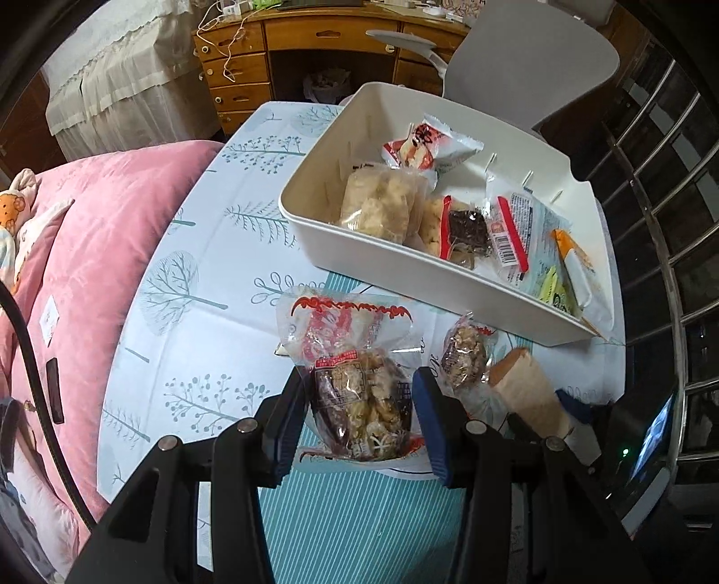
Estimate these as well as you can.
nearer of the white bin near (359, 265) and point (277, 258): the white bin near (359, 265)
distance from the white bin near (359, 265) to point (277, 258): 9.6 cm
point (237, 99) distance to camera: 91.1 cm
foreground pick, point (549, 363) vs point (558, 492): point (558, 492)
point (136, 413) vs point (163, 130) nearer: point (136, 413)
point (237, 99)–point (163, 130) distance: 46.7 cm
